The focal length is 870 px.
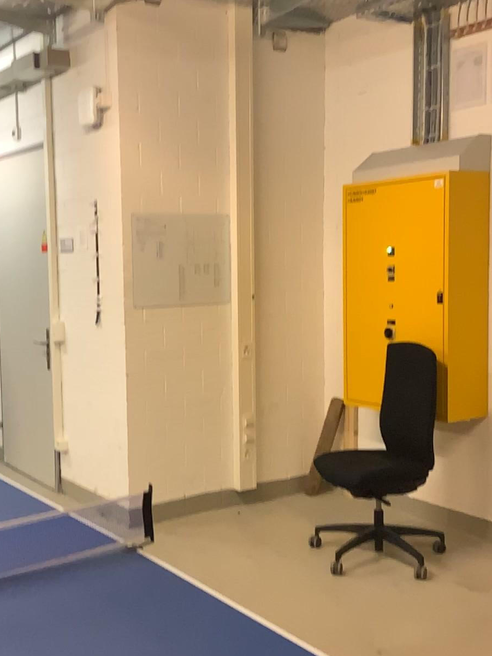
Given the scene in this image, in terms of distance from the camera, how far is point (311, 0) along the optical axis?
493 cm

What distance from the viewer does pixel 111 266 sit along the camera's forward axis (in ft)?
16.1

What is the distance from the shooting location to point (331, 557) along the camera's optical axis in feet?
15.0

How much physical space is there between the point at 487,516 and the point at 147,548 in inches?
73.5

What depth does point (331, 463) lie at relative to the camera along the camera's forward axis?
4.40m

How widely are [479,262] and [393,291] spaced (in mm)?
473

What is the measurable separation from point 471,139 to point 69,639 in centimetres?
364

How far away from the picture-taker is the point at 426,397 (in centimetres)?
449

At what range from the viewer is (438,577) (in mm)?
4267

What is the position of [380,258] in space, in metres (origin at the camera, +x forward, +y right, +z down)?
(4.81, 0.74, -0.38)

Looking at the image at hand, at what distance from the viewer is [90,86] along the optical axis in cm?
488

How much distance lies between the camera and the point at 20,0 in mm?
4589

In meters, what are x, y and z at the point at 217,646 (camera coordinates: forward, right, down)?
(1.82, -0.06, 0.67)

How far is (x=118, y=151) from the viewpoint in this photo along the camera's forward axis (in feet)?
15.9

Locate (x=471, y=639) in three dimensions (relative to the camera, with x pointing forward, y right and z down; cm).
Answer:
(360, 92, 127)
